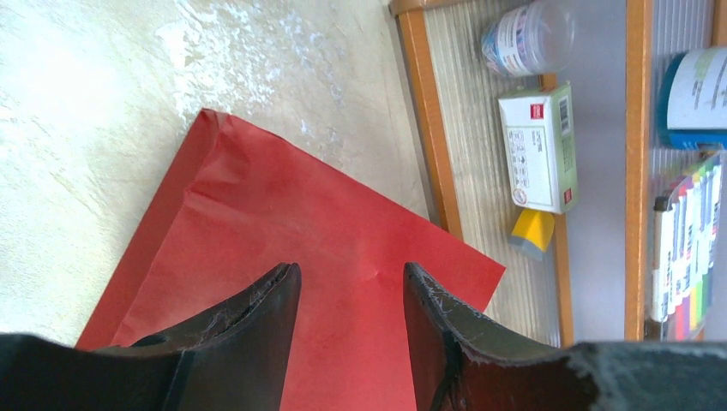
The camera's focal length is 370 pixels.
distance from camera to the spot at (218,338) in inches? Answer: Roughly 2.8 inches.
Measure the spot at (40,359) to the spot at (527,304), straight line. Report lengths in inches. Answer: My estimate is 19.7 inches.
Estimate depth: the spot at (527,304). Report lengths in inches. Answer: 18.3 inches.
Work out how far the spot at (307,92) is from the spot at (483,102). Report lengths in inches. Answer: About 7.1 inches apart.
